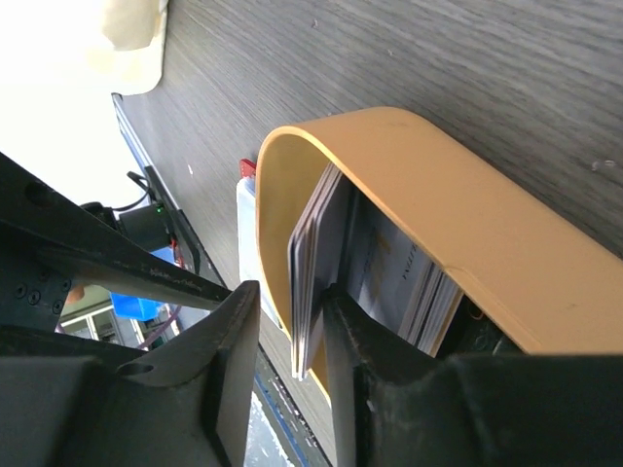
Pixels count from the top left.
Point column 494, row 178 sits 103 mm from the camera.
Seen from the camera, of point column 456, row 223 and point column 357, row 211 the further one is point column 357, row 211.
The camera's distance to point column 376, row 251 is greater than its distance to point column 588, row 317 by 66 mm.
From the viewpoint of this photo, point column 445, row 114 is 126 mm away.
The picture puts point column 300, row 312 at a depth of 139 mm.
The vector from point column 445, row 114 to point column 494, row 178 has a length of 32 mm.
